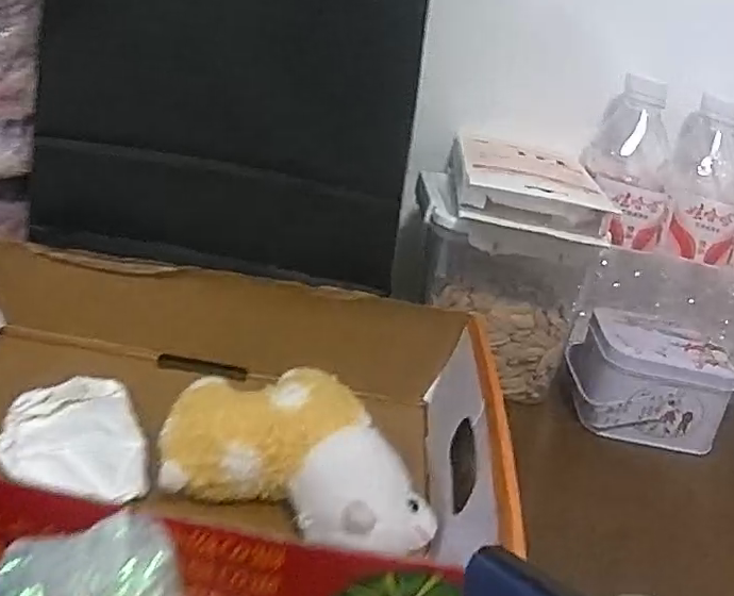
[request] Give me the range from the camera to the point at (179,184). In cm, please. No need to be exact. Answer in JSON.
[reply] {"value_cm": 50}
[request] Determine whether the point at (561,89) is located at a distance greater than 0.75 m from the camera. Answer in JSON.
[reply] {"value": false}
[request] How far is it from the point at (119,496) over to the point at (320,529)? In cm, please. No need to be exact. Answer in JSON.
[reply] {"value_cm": 10}
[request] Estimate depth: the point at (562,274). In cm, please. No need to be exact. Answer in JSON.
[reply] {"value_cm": 50}
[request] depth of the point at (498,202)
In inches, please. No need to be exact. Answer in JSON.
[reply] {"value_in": 18}
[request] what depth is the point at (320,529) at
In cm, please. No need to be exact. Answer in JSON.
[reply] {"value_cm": 34}
